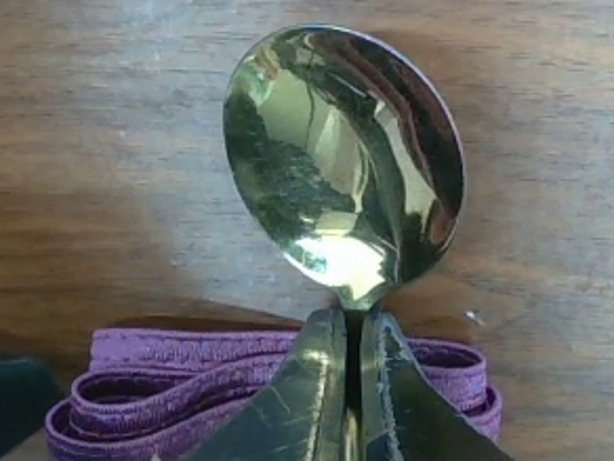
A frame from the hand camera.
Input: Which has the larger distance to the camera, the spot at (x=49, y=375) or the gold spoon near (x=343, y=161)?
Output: Probably the spot at (x=49, y=375).
